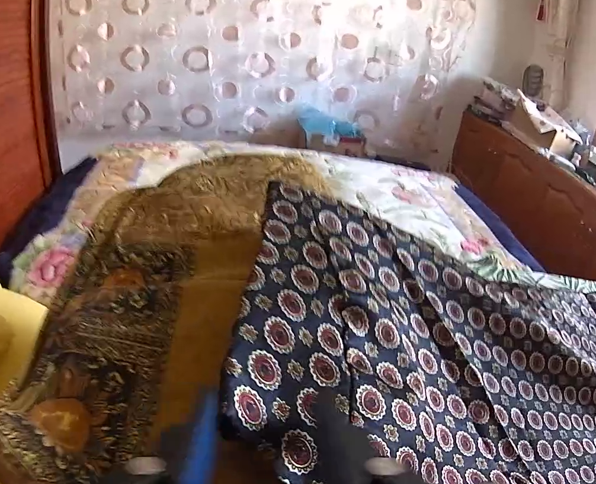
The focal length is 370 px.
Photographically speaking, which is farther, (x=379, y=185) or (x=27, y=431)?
(x=379, y=185)

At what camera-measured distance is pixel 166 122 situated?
1.759 meters

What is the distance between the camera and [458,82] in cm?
183.9

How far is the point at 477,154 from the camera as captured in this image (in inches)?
74.00

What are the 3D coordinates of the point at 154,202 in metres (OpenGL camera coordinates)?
(-0.099, 0.030, -0.242)

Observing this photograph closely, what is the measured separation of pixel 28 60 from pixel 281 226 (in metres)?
0.980

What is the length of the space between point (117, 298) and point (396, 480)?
0.152 meters

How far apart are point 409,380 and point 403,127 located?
2015 mm

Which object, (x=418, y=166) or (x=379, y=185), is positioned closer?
(x=379, y=185)

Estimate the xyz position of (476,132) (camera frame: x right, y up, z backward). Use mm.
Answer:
(1029, 668, -1888)

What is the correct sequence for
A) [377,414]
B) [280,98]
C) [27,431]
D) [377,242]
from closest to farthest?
[27,431]
[377,414]
[377,242]
[280,98]

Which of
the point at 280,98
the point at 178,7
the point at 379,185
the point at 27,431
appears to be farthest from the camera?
the point at 280,98

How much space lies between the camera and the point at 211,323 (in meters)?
0.158

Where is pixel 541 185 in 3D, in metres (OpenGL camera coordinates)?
(1.133, 0.317, -1.422)

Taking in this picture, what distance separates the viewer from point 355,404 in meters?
0.131

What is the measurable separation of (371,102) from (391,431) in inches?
77.68

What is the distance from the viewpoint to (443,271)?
236 mm

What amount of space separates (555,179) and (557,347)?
1.525 meters

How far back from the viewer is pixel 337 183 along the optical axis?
1.137 metres

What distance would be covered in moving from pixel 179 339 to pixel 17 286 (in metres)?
0.501

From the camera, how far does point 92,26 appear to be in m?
1.395

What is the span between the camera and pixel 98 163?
98.2cm
